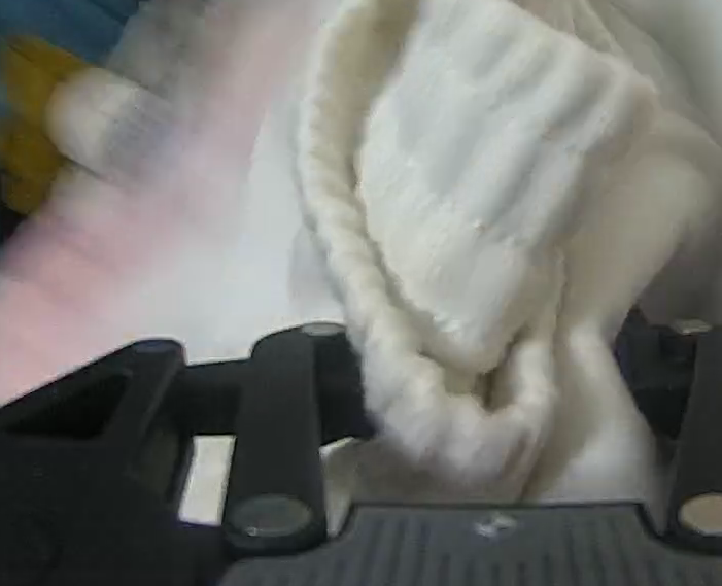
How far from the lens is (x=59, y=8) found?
4.867 feet

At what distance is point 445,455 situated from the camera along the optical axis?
0.10 metres

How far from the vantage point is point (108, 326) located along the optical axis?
42.6cm

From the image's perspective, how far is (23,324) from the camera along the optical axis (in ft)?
1.82

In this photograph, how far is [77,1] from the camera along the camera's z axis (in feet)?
4.89

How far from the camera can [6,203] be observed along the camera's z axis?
4.516ft

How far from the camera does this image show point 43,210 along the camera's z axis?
1292 mm
